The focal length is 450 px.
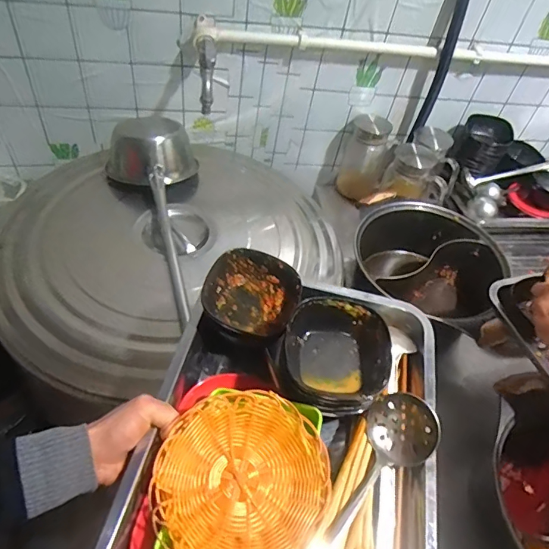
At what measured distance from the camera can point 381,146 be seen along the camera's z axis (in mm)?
1074

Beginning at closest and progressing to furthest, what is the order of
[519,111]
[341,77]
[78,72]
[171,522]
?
[171,522] < [78,72] < [341,77] < [519,111]

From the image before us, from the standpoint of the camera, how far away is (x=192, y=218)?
815mm

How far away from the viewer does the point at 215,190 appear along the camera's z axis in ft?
3.693

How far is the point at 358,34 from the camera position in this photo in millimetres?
898

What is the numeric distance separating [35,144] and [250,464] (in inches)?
34.39

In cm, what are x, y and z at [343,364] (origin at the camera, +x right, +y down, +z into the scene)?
(7.7, 10.0, 49.3)

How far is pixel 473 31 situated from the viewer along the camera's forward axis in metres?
0.926

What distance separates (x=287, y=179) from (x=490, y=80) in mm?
519

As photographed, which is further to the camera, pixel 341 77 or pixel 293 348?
pixel 341 77

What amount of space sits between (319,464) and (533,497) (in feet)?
1.405

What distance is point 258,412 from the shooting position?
437 mm

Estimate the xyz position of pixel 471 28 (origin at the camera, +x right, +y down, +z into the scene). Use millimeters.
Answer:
(404, -505, 917)

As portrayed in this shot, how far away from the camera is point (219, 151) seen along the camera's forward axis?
3.475ft

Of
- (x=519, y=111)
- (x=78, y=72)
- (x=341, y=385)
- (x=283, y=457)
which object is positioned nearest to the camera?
(x=283, y=457)

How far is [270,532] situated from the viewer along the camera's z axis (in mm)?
382

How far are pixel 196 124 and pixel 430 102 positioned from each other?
528 mm

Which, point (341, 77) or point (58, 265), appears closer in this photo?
point (58, 265)

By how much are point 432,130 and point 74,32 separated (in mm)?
755

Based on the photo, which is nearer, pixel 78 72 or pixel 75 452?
pixel 75 452

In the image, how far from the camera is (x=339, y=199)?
3.876ft

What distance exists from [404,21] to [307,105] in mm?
251

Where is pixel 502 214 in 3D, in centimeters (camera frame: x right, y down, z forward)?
(55.2, -14.6, 108.1)
